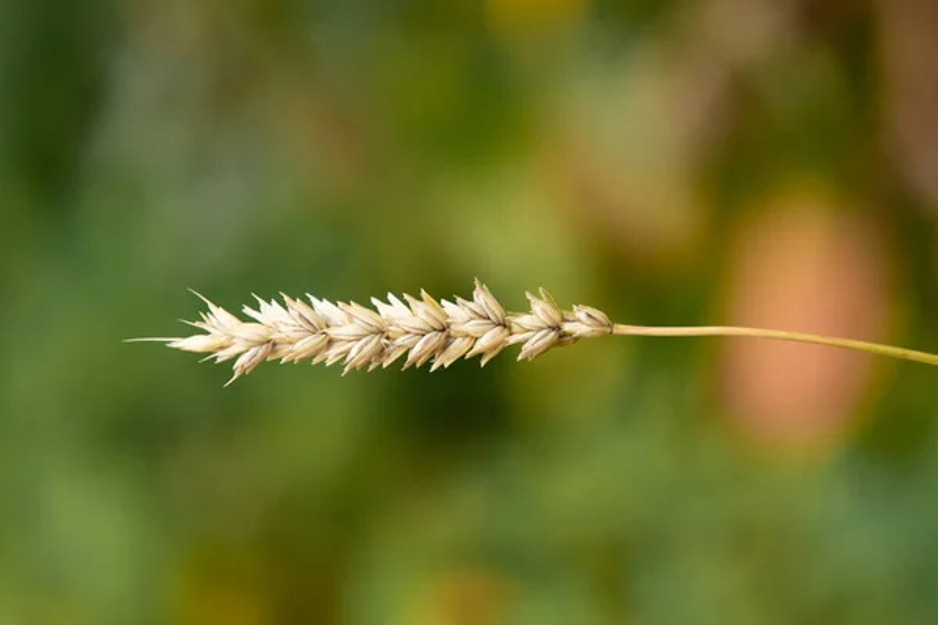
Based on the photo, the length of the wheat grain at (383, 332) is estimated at 8 centimetres.
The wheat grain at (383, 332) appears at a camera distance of 27 centimetres.
